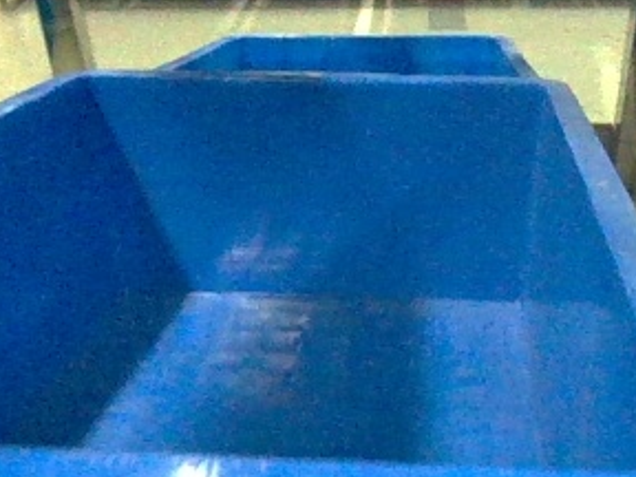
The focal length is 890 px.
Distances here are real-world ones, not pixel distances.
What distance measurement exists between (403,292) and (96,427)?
0.24 meters

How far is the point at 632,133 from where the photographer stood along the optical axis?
1.00m

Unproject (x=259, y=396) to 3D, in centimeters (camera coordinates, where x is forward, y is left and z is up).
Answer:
(56.8, 3.6, -10.1)

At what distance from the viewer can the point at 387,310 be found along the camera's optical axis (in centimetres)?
66.5

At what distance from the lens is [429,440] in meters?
0.51

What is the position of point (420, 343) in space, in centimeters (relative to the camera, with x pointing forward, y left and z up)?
(61.7, -7.2, -7.4)

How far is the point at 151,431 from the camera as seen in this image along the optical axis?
535 mm

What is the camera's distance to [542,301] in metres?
0.54

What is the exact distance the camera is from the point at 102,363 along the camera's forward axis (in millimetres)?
617

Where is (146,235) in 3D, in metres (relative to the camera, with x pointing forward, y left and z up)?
(0.688, 0.125, 0.001)

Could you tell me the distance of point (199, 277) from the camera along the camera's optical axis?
69.3 cm

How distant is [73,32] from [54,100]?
45.8 cm

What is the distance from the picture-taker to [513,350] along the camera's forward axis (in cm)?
60.0

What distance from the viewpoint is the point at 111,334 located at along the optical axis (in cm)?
65.7
